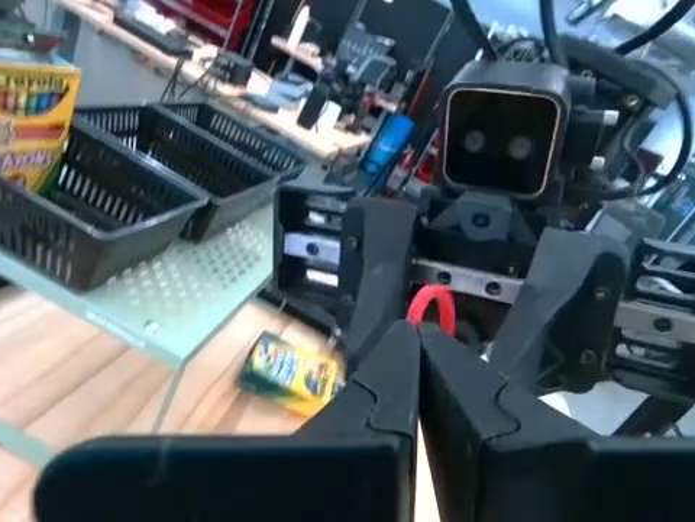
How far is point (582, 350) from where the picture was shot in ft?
0.537

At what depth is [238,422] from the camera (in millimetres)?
458

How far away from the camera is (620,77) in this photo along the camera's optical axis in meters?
0.216

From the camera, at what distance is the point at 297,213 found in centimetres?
21.9

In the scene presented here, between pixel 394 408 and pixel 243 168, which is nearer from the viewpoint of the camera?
pixel 394 408

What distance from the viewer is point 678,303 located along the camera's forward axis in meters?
0.168

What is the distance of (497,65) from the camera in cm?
19.1

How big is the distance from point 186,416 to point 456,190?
352 millimetres

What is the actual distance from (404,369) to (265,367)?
17.54 inches

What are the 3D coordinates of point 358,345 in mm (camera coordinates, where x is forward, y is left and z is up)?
(130, -3, -23)

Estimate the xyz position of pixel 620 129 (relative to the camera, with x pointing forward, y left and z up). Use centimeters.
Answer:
(22.5, -13.6, 6.5)

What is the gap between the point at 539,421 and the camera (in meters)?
0.060

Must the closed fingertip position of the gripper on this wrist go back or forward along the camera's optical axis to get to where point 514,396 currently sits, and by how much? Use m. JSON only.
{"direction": "back", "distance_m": 0.041}

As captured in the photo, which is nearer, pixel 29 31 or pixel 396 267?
pixel 396 267

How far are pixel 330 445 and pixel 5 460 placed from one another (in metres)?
0.410

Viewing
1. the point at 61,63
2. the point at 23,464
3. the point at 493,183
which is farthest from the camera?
the point at 23,464

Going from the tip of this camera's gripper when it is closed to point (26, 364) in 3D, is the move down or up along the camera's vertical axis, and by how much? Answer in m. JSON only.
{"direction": "down", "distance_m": 0.069}

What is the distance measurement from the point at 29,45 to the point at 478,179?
0.951 ft

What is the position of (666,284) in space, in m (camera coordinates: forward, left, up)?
(0.170, -0.121, -0.009)

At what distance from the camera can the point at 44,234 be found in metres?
0.274

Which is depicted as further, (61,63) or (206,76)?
(206,76)

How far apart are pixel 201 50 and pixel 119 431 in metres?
2.032

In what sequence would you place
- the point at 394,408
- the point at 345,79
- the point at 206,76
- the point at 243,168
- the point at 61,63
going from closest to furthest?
the point at 394,408 < the point at 61,63 < the point at 243,168 < the point at 206,76 < the point at 345,79

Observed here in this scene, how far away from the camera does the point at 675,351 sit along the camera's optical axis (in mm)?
171

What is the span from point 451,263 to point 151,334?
19.5cm

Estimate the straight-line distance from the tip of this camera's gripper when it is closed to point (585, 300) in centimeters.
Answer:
8.5

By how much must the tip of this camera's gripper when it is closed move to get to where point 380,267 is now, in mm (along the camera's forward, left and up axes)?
(54, 5, 18)
